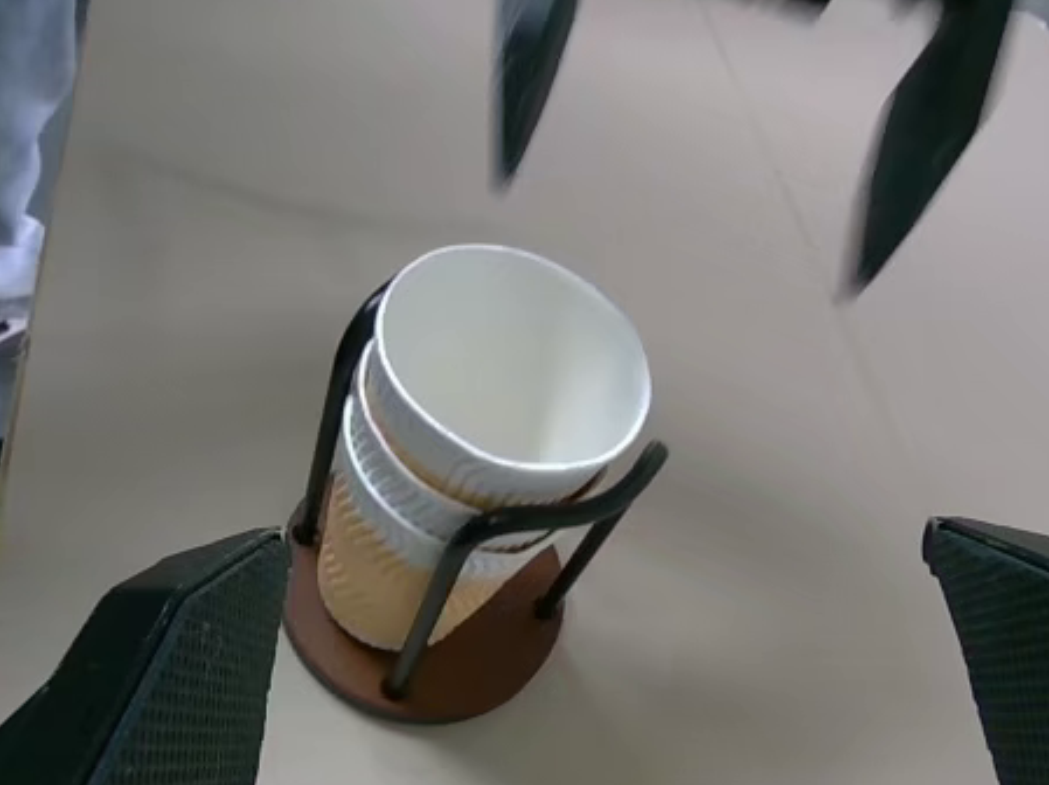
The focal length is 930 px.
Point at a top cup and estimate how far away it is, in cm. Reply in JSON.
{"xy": [508, 384], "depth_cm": 25.6}
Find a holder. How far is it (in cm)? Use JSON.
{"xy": [498, 648], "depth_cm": 31.6}
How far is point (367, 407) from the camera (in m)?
0.227
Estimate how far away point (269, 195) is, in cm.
41.4
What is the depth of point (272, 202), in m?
0.412
